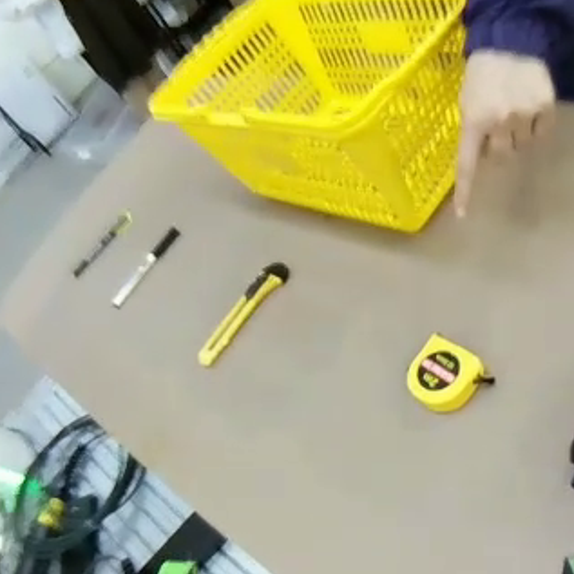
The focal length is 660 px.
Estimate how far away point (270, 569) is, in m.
0.552
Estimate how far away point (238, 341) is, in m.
0.712
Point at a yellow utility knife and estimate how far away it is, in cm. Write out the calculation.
Location: (241, 310)
Edges: (199, 360), (283, 265)
Size in the image = sqrt((283 - 199)^2 + (360 - 265)^2) = 127 px
Physical size: about 14.2 cm
Depth = focal length * physical size / size in the image = 660 * 14.2 / 127 = 73.8 cm
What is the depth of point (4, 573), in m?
0.854
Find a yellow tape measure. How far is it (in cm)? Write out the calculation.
Location: (442, 373)
Edges: (427, 408), (466, 349)
Size in the image = sqrt((466 - 427)^2 + (408 - 349)^2) = 71 px
Physical size: about 6.1 cm
Depth = focal length * physical size / size in the image = 660 * 6.1 / 71 = 56.7 cm
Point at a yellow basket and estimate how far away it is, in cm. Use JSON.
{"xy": [319, 91], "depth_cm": 85.2}
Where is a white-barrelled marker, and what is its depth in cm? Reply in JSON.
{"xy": [145, 268], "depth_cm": 86.3}
